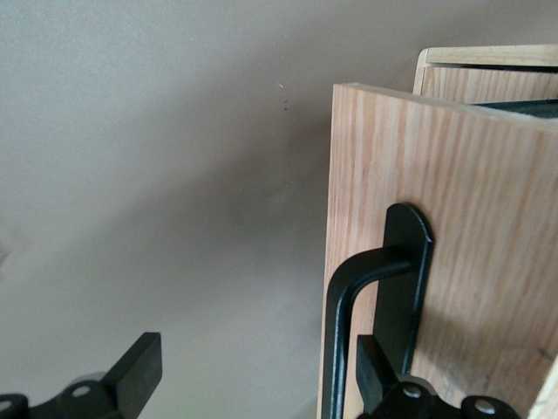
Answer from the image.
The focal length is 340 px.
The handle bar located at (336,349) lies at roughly 14.8 centimeters from the camera.
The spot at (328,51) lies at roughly 33.5 centimeters from the camera.
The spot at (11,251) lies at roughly 32.3 centimeters from the camera.
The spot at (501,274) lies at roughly 11.0 centimeters from the camera.
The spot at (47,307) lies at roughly 35.7 centimeters from the camera.
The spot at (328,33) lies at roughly 32.8 centimeters from the camera.
